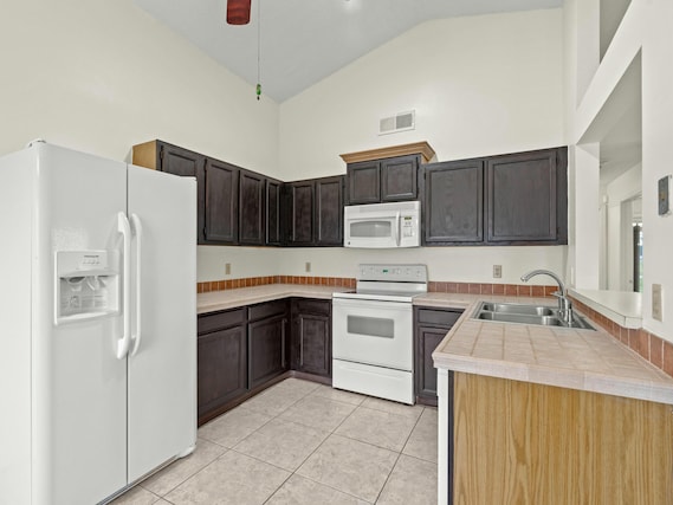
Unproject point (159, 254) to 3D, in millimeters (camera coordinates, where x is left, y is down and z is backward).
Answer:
(1042, 14, -1981)

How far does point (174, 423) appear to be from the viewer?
207cm

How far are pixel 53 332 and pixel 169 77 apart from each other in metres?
2.49

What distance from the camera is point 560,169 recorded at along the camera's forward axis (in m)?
2.92

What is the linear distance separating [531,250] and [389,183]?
4.77ft

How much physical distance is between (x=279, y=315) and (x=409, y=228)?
5.10 ft

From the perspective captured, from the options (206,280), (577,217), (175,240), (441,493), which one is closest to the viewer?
(441,493)

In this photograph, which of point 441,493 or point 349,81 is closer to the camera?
point 441,493

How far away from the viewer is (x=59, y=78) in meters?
2.26

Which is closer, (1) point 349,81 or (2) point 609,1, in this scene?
(2) point 609,1

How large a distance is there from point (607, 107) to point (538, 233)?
125cm

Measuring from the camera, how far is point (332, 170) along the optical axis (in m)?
4.21

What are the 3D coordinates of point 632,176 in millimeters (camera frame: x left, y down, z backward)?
(-3649, -936, -4448)

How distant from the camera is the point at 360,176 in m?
3.61

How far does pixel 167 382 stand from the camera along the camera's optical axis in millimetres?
2023

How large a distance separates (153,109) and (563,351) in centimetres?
331

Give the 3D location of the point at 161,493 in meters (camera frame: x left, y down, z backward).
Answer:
(0.96, 1.32, -1.85)

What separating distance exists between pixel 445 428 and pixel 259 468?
4.29 feet

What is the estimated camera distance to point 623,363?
4.20 feet

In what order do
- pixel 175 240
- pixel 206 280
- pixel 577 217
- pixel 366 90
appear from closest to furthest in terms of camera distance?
pixel 175 240 → pixel 577 217 → pixel 206 280 → pixel 366 90

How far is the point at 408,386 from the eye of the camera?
9.92ft

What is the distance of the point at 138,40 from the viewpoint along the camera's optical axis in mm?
2776

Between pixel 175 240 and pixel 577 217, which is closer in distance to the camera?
pixel 175 240
